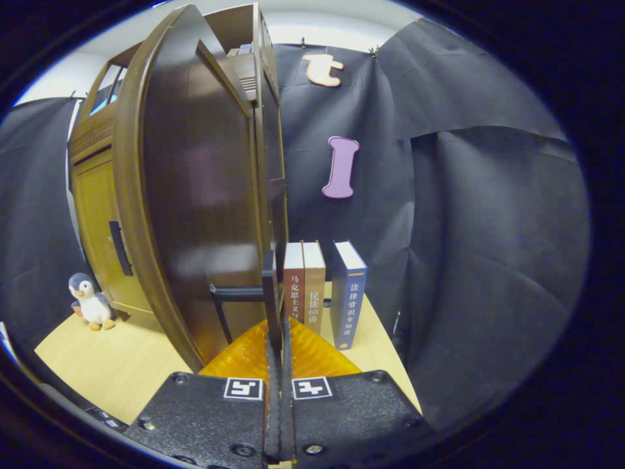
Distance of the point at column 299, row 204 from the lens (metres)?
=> 0.320m.
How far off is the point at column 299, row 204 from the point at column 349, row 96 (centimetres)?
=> 24.1cm.
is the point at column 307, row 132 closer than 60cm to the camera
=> Yes.
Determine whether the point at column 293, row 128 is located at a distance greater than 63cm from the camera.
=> No.
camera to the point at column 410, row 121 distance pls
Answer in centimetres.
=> 27.2cm.
